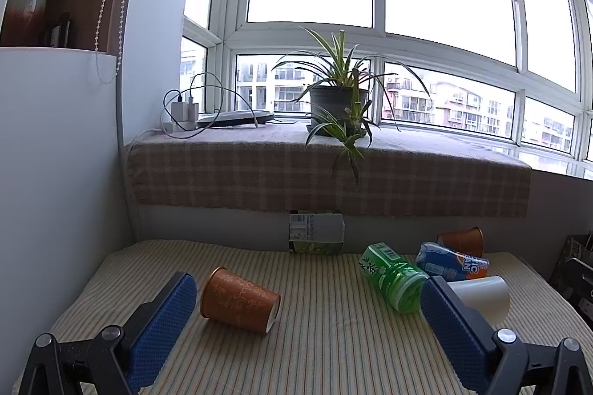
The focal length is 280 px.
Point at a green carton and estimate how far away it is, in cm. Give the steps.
Position in the image: (316, 231)
Edges: (288, 233), (344, 233)
Apparent size = 344 − 288 = 56 px
True size ≈ 9.6 cm
Depth = focal length × true size ÷ apparent size = 280 × 9.6 ÷ 56 = 48.0 cm
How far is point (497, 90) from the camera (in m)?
1.20
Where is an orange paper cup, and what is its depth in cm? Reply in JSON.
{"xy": [240, 306], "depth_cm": 29.1}
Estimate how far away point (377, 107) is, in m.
1.22
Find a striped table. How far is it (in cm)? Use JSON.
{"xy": [327, 385], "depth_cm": 24.1}
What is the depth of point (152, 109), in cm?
59.3
